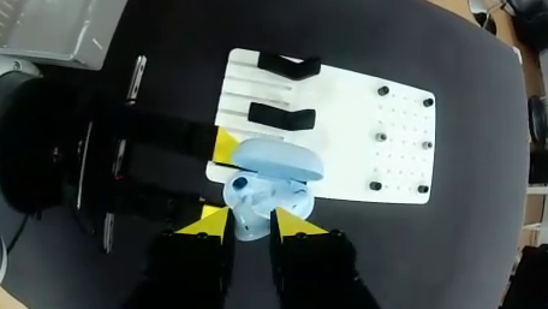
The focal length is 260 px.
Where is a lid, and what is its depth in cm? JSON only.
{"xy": [281, 160], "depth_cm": 12.4}
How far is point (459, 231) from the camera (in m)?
0.282
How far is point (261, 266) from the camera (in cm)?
26.0
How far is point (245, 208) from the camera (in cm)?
12.9
